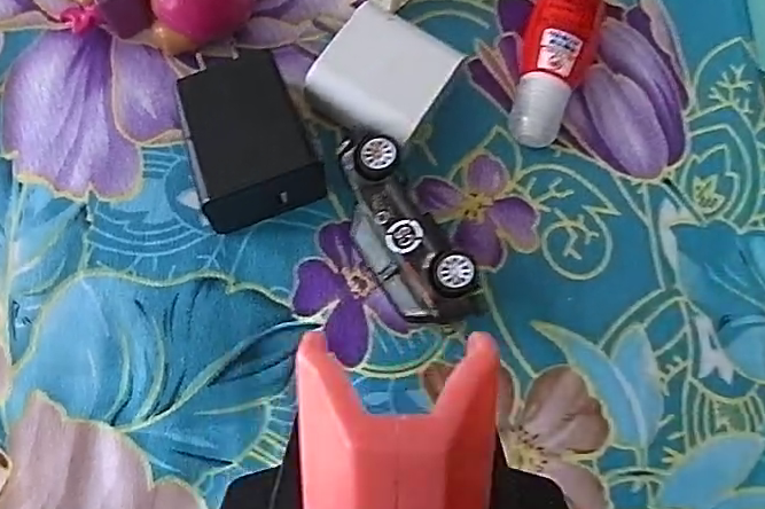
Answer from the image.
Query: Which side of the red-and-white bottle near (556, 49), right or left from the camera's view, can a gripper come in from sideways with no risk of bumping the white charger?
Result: Right
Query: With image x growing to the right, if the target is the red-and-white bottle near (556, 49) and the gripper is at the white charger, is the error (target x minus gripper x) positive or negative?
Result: Positive
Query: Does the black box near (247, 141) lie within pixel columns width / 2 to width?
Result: No
